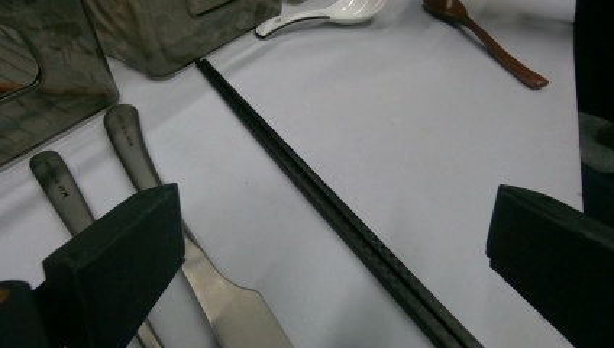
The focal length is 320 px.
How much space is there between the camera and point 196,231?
143mm

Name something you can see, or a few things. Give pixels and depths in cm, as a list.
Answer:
- black chopstick (341,218): 15.5 cm

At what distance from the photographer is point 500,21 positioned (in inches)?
13.87

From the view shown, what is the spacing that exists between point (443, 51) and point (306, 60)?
0.134m

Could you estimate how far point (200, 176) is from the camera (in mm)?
164

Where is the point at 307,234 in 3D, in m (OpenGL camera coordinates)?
(0.000, -0.028, -0.149)

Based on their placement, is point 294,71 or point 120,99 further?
point 294,71

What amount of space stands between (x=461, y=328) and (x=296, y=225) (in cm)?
8.1

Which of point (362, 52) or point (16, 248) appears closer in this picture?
point (16, 248)

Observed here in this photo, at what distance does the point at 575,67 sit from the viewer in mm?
299

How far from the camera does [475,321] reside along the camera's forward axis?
13.0cm

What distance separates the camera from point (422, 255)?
0.148 meters

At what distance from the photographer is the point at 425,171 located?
185 mm

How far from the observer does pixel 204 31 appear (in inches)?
8.72

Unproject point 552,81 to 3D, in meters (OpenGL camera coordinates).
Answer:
(0.215, 0.081, -0.273)

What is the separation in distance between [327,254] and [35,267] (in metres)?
0.119

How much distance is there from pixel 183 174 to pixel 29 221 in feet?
0.217

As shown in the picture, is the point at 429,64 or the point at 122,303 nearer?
the point at 122,303
